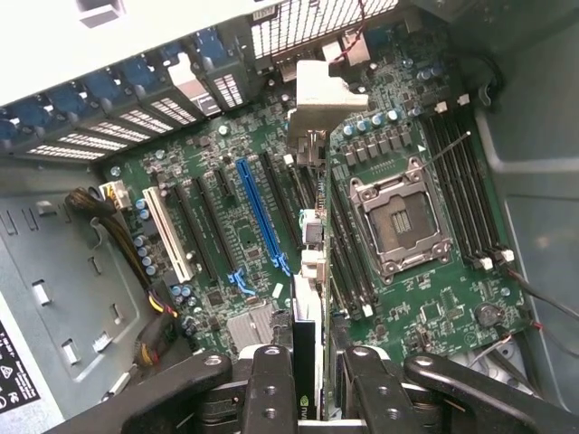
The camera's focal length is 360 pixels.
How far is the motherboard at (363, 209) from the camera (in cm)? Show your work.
Physical size ≈ 31.1 cm
Edges: (158, 282), (486, 167)
Size in pixels = √((486 − 158)² + (282 − 167)²) = 348 px
Depth = focal length × physical size / size in pixels = 360 × 31.1 / 348 = 32.2 cm
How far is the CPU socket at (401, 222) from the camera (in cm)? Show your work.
Physical size ≈ 8.3 cm
Edges: (386, 179), (416, 265)
Size in pixels = √((416 − 386)² + (265 − 179)²) = 91 px
Depth = focal length × physical size / size in pixels = 360 × 8.3 / 91 = 32.8 cm
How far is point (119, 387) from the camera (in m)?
0.230
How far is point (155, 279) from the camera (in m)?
0.319
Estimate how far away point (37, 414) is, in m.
0.180
